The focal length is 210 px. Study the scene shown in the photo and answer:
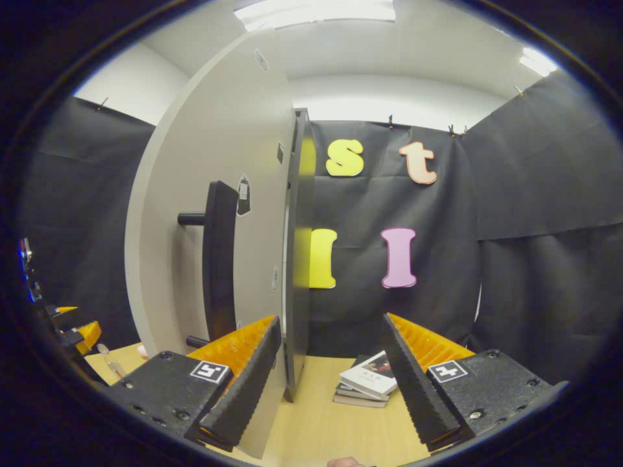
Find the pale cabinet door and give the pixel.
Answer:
(204, 194)

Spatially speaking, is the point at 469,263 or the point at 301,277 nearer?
the point at 301,277

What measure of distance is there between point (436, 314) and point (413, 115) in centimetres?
125.9

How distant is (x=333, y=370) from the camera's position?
0.64 metres

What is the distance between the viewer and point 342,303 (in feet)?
2.70

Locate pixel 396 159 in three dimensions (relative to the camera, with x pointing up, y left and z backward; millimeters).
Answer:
(434, -426, -926)

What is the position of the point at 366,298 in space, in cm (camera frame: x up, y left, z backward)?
(-31.2, -23.3, -81.5)

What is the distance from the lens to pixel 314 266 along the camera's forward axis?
862 mm

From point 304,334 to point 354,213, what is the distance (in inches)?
23.90

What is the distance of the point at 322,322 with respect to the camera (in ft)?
2.68

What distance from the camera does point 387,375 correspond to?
1.495 ft

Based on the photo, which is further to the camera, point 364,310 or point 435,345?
point 364,310

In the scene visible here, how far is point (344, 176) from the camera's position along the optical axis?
94.7 cm

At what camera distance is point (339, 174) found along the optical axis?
0.95 meters

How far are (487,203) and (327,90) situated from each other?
49.99 inches

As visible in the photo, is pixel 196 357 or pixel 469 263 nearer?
pixel 196 357

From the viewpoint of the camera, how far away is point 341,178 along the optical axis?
944mm

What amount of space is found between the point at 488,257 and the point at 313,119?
4.094ft
